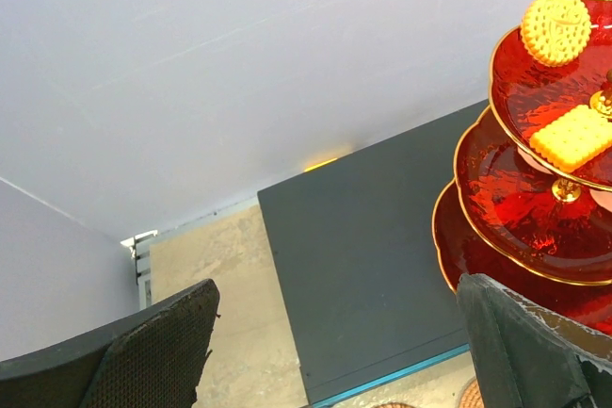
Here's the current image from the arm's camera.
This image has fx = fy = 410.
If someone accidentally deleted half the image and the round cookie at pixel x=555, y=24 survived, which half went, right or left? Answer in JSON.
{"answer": "left"}
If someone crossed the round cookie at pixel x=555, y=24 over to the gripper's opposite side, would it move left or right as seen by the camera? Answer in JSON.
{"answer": "left"}
